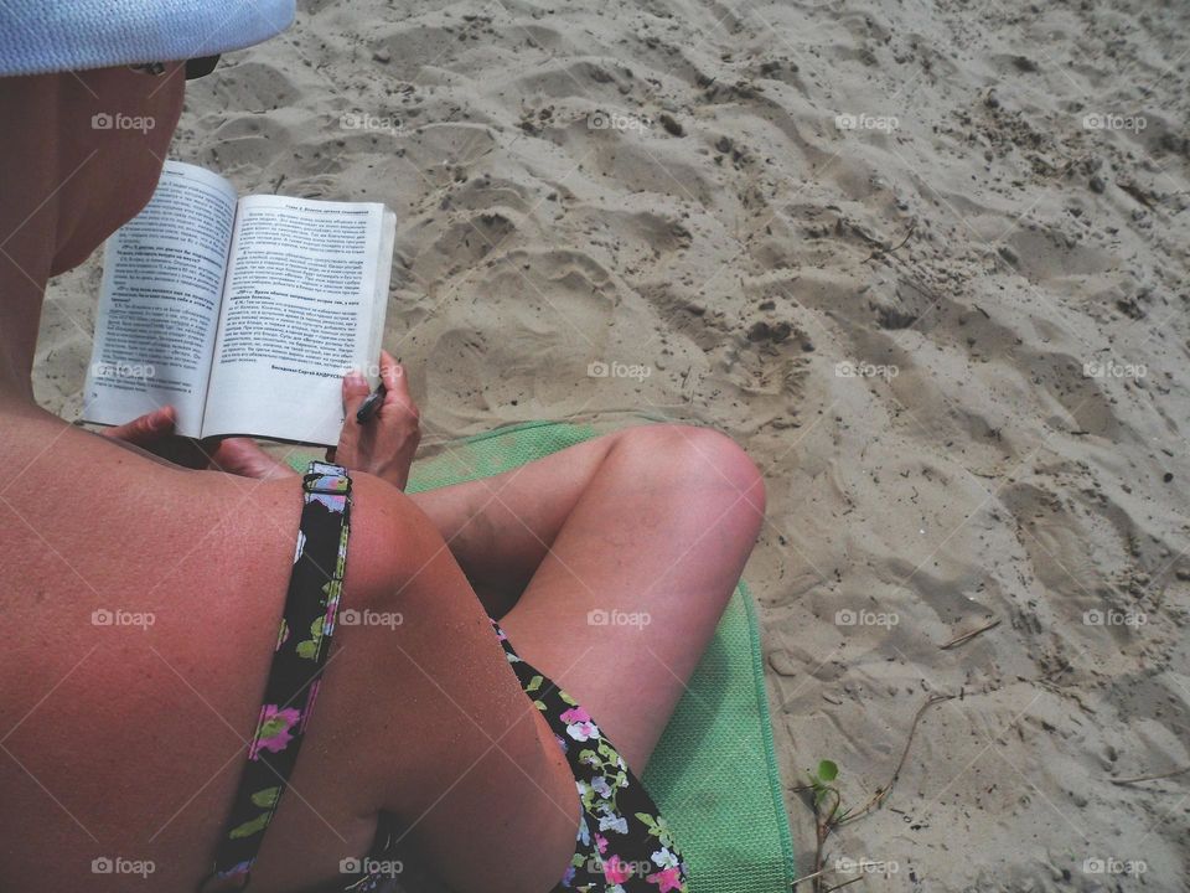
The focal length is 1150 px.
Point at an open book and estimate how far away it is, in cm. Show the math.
Position in the image: (239, 310)
Edges: (96, 347), (391, 271)
Apparent size = √((391 − 96)² + (347 − 271)²) = 305 px
Real size ≈ 24.3 cm
Depth = focal length × real size / apparent size = 1150 × 24.3 / 305 = 91.6 cm
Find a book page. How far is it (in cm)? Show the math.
Position in the image: (163, 303)
Edges: (130, 419), (195, 166)
Apparent size = √((195 − 130)² + (419 − 166)²) = 261 px
Real size ≈ 20.6 cm
Depth = focal length × real size / apparent size = 1150 × 20.6 / 261 = 90.8 cm
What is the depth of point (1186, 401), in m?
1.146
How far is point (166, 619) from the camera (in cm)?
52.6
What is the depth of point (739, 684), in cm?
94.0
